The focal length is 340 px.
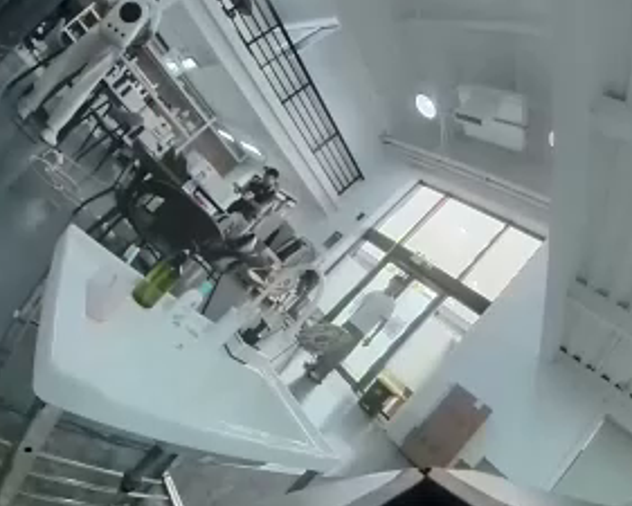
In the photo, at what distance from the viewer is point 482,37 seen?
381.9 cm

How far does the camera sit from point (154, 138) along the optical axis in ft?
16.123

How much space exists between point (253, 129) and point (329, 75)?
62.22 inches

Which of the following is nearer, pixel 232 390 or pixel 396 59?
pixel 232 390

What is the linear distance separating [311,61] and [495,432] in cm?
633.4

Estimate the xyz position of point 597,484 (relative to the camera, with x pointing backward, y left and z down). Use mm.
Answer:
(-2589, -3255, 2828)

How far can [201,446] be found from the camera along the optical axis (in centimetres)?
52.2

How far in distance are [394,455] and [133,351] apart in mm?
4416

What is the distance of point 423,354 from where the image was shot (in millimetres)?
4778

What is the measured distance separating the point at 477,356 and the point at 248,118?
17.012 feet

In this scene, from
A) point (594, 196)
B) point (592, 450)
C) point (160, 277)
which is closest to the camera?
point (160, 277)

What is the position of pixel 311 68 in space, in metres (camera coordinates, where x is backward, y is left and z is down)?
(-5.624, 0.192, -3.106)

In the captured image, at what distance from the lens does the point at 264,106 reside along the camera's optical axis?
5563mm

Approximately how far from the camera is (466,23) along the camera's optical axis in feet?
12.733

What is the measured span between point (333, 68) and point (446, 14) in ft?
7.085

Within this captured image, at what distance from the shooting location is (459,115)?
16.118 feet

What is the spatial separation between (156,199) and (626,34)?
247.5cm

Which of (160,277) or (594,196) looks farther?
(594,196)

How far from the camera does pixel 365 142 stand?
6.621m

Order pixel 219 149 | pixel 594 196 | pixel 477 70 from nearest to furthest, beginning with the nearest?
pixel 594 196 → pixel 477 70 → pixel 219 149

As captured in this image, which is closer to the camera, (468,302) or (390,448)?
(390,448)

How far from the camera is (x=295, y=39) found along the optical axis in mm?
5512

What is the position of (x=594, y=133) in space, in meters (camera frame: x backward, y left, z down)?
(-1.477, -1.510, -0.748)
